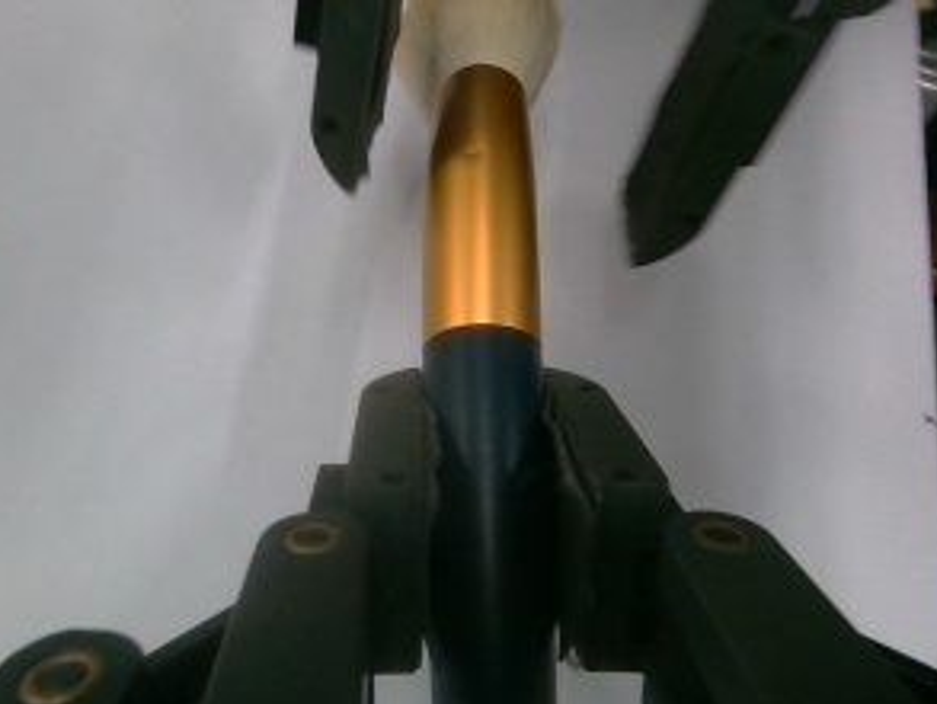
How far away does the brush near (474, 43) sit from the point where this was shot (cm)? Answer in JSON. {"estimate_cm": 9.9}
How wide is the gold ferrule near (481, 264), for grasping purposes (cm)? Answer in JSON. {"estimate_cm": 1.4}
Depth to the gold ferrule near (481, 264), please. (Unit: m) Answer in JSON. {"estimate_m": 0.086}
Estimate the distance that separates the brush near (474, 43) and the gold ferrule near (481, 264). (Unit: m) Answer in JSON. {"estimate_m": 0.037}
